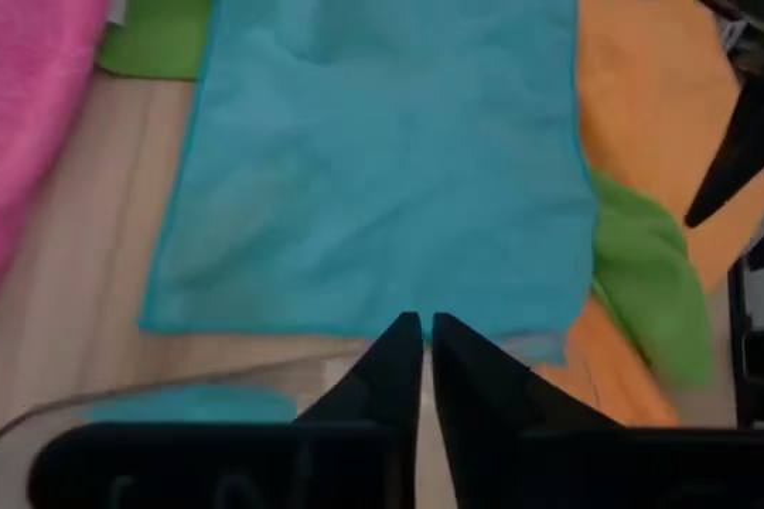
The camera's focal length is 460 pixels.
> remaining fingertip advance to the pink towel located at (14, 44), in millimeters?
177 millimeters
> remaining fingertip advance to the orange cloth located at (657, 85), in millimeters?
352 millimeters
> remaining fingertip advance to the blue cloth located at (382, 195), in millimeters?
174 millimeters
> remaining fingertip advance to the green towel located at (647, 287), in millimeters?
200 millimeters
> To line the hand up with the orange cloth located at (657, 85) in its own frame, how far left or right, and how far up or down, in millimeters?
right 234 millimeters; up 63 millimeters
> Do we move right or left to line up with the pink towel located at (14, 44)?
left
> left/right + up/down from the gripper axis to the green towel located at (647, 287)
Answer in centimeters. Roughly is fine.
right 17 centimeters; down 7 centimeters
